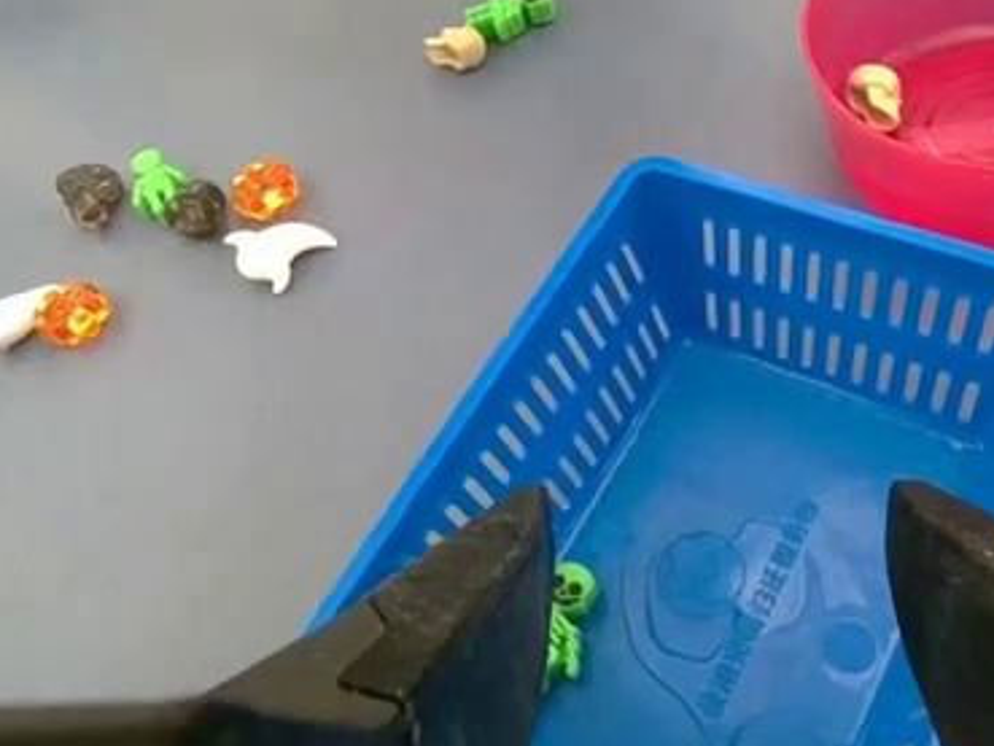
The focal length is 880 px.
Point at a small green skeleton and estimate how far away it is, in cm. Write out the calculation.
Pixel: (575, 583)
Endpoints: (567, 676), (577, 563)
Span in the image = sqrt((577 - 567)^2 + (676 - 563)^2) = 113 px
Real span ≈ 2.6 cm
Depth = focal length * real span / span in the image = 880 * 2.6 / 113 = 20.2 cm
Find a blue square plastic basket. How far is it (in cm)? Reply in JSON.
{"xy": [774, 354], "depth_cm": 24.0}
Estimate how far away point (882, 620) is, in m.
0.203
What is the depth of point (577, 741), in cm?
20.1
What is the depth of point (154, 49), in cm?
38.9
